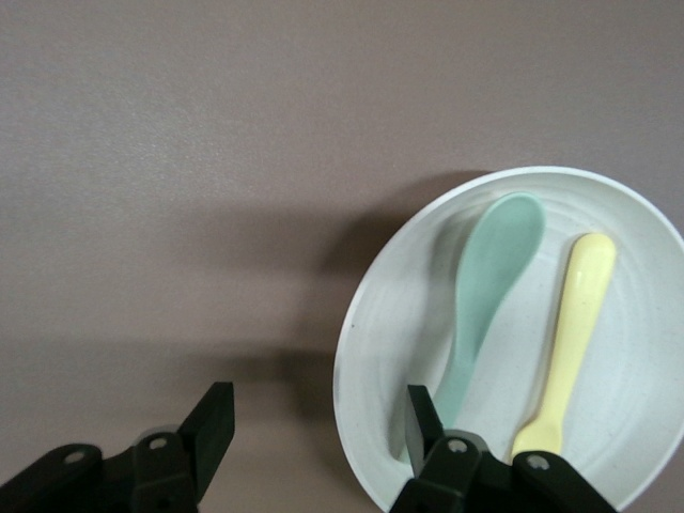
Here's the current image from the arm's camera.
### Tell me the sideways offset of the round pale plate near (625, 412) relative to the end effector. Use inches.
right 6.8

### quick check: the spoon near (592, 257) left or right of the tool tip
right

### Identify whether the end effector should move up or down in the wrist image to point at the spoon near (592, 257).
up

